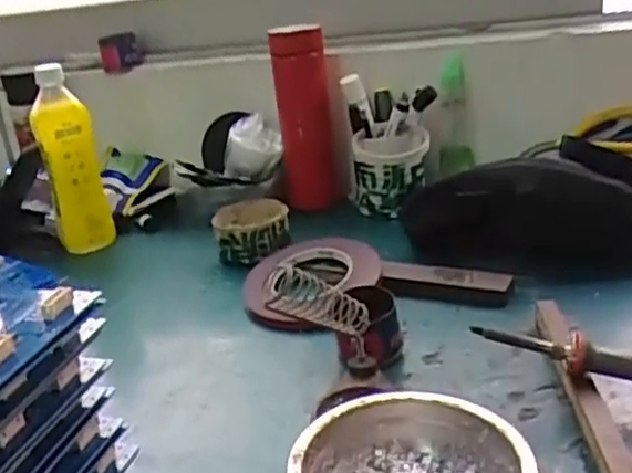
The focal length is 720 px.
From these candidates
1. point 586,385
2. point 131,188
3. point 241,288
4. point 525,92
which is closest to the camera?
point 586,385

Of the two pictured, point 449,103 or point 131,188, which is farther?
point 131,188

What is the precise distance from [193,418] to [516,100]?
0.49 meters

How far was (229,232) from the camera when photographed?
0.74m

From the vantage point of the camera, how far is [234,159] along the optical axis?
87.4 cm

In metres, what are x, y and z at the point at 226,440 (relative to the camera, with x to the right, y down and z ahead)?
(-0.063, 0.143, 0.505)

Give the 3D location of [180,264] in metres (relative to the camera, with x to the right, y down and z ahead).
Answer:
(-0.151, 0.032, 0.803)

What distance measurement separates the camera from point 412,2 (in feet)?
2.23

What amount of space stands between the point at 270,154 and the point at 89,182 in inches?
8.35

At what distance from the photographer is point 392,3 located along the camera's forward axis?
71.2 centimetres

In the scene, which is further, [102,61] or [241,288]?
[102,61]

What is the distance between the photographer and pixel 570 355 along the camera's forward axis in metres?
0.48

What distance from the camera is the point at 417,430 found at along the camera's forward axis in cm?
45.0

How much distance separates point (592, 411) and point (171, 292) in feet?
1.50

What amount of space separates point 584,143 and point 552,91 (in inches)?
3.08

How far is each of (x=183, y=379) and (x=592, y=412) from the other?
30.3 cm

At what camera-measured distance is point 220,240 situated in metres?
0.76

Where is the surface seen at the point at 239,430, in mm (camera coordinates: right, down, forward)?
(-55, 139, 515)

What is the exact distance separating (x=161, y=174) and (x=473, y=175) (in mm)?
469

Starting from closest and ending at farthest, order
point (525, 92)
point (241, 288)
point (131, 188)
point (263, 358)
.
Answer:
point (263, 358), point (241, 288), point (525, 92), point (131, 188)

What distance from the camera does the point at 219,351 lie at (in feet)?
1.98

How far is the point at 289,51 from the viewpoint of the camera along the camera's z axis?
75.9cm

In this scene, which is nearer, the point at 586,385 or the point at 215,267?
the point at 586,385
